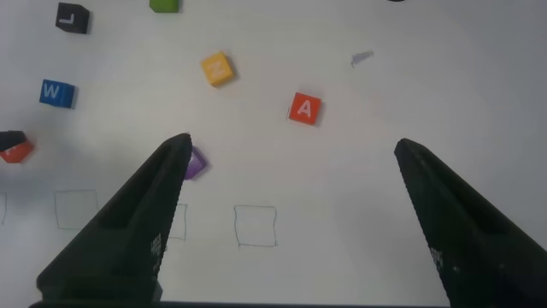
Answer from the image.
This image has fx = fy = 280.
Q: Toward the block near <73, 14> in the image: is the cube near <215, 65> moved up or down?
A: Up
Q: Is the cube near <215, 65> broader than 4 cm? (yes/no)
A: No
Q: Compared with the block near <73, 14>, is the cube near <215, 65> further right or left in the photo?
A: Right
